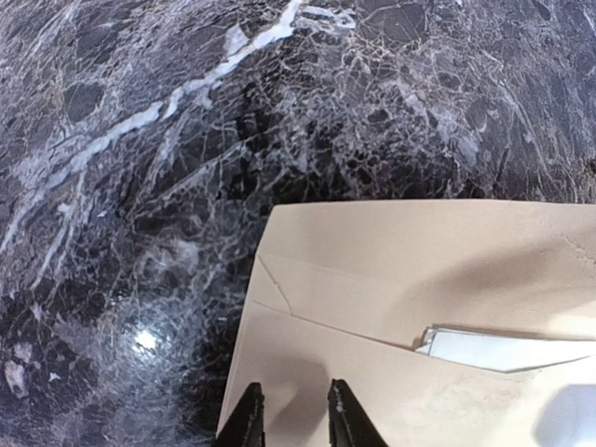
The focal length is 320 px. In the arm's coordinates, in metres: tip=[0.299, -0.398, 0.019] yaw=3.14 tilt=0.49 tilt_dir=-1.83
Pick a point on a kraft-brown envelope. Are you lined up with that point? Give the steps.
Kraft-brown envelope: at (352, 278)
Going straight down, the gripper lands at: (296, 388)
Offset right in the picture ≈ 0.019 m
Offset up in the picture ≈ 0.037 m
Picture right, in the arm's axes = (cos(yaw), sin(yaw)) = (cos(3.14), sin(3.14)) = (-1.000, 0.002)
Picture up, in the arm's axes = (-sin(yaw), cos(yaw)) = (-0.002, -1.000)
Move = offset right × picture right + offset up × picture up = 0.019 × (-1.000, 0.002) + 0.037 × (-0.002, -1.000) = (-0.019, -0.037) m
Target = tip + move = (0.299, -0.398) + (-0.019, -0.037) = (0.280, -0.435) m
Length of the move = √((-0.019)² + (-0.037)²) = 0.042 m
Lined up (within 0.02 m)? 0.042 ≥ 0.02, so no
